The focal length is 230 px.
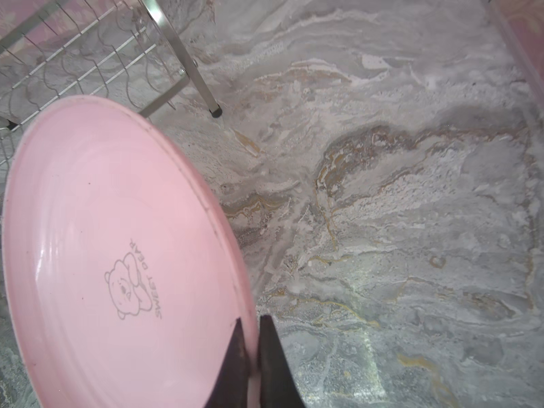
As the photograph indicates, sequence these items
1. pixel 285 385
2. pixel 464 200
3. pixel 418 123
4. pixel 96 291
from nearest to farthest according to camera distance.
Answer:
1. pixel 285 385
2. pixel 96 291
3. pixel 464 200
4. pixel 418 123

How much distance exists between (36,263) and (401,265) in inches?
12.58

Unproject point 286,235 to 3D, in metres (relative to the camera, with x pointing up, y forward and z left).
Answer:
(-0.034, 0.271, -0.016)

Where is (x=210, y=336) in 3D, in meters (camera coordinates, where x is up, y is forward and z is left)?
(-0.058, 0.106, 0.029)

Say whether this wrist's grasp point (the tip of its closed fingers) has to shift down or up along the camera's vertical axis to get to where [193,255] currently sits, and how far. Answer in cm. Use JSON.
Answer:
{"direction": "up", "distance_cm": 2.6}

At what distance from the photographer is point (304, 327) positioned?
0.817 ft

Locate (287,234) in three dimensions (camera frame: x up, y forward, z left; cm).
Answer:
(-3.3, 27.2, -1.7)

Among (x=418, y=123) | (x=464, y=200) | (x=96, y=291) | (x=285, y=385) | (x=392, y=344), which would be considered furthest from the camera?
(x=418, y=123)

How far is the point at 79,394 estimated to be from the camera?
14.7 cm

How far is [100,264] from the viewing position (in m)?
0.138

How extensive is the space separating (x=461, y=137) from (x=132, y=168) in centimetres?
32.8

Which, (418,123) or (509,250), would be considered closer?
(509,250)

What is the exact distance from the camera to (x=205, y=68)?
338 mm

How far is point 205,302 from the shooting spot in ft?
0.345

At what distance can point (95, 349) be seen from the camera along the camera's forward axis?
0.487ft

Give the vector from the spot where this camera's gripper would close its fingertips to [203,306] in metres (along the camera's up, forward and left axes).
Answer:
(0.004, 0.011, 0.023)

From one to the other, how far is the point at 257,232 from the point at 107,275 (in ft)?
0.538

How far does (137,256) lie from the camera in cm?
12.3

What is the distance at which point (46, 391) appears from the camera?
5.68 inches

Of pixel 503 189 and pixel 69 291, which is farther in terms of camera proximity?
pixel 503 189

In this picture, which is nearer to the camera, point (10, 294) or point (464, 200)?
point (10, 294)

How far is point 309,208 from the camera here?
275 mm

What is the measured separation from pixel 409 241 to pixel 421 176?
0.228 feet

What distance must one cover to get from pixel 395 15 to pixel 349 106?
14.0 cm

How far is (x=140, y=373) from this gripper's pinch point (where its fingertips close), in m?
0.096

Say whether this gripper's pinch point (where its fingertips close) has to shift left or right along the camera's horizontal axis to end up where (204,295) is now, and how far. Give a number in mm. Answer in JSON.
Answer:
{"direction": "left", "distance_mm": 22}

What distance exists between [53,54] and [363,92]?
1.833 feet
